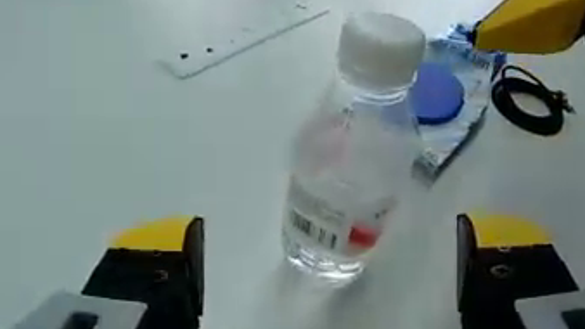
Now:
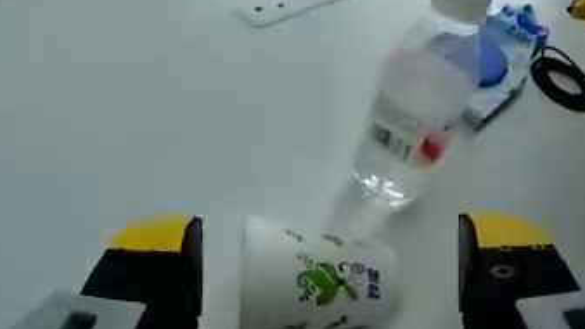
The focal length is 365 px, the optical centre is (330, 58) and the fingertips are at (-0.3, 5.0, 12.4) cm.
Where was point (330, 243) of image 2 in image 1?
out of view
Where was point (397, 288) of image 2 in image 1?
out of view
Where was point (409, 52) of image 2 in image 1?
[324, 123]
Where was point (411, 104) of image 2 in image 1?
[329, 192]
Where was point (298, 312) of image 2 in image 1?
out of view
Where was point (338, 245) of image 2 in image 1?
out of view
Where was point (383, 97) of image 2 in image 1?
[296, 183]
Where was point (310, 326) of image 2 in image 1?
out of view
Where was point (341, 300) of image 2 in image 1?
out of view
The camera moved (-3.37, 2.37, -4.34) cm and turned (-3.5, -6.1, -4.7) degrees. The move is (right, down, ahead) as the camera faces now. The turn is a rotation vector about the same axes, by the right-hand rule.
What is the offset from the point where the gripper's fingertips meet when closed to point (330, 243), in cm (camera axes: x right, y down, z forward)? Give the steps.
In image 1: out of view, so can't triangulate
Depth by eye ≈ 17.0 cm
Right of the camera ≈ 0.0 cm
Down from the camera ≈ 9.5 cm
Offset = (right, down, depth) - fingertips = (0.0, 9.5, 17.0) - (-0.3, 5.0, 12.4) = (0.3, 4.5, 4.6) cm
If I closed now, would that point be between the fingertips? no
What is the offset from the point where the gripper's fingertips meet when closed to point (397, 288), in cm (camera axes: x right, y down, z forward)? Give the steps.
In image 1: out of view, so can't triangulate
Depth by eye ≈ 15.8 cm
Right of the camera ≈ 3.4 cm
Down from the camera ≈ 11.8 cm
Offset = (right, down, depth) - fingertips = (3.4, 11.8, 15.8) - (-0.3, 5.0, 12.4) = (3.7, 6.8, 3.4) cm
If I closed now, would that point be between the fingertips? no
